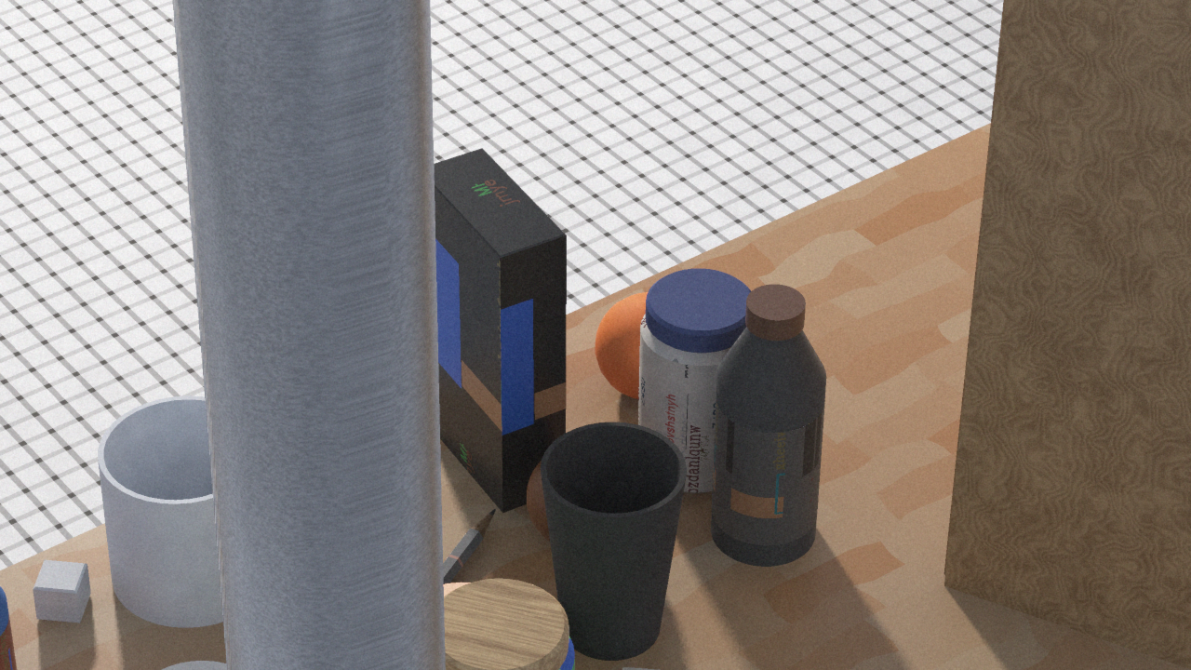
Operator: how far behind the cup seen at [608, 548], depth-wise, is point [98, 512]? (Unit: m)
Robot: About 1.52 meters
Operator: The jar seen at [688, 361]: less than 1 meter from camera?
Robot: No
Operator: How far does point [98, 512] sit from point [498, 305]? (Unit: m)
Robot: About 1.53 meters
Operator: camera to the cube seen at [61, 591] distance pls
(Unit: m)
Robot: About 1.64 meters
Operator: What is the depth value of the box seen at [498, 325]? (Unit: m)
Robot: About 1.65 meters
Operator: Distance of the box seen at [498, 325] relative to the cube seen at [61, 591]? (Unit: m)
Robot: About 0.26 meters
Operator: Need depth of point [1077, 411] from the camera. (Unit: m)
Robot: About 1.57 meters
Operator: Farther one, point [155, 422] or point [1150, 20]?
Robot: Point [155, 422]
